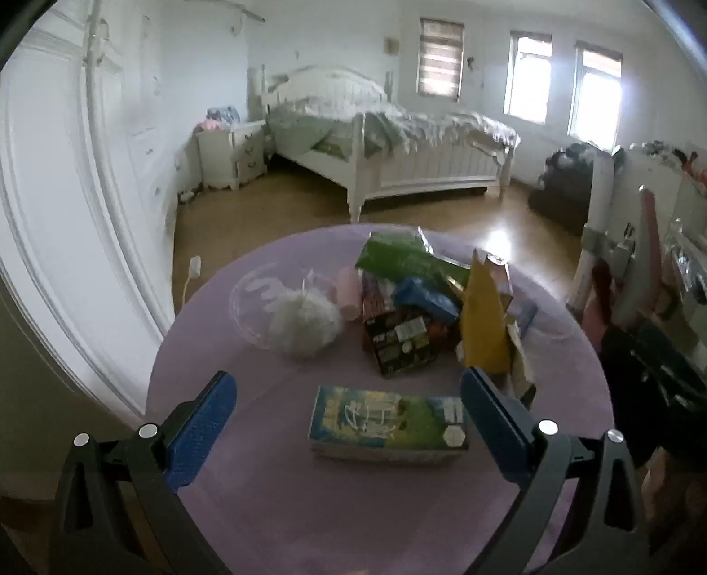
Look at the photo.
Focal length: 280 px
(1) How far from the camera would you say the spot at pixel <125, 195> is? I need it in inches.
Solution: 20.8 inches
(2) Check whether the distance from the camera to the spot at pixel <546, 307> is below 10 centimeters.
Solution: Nope
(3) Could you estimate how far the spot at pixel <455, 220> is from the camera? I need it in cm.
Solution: 168.2 centimeters
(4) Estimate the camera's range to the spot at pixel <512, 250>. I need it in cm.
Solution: 142.7 centimeters
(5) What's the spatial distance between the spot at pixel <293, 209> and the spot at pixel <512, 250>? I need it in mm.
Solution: 1470 millimeters
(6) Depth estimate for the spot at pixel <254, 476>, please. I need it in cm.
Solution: 17.2 centimeters
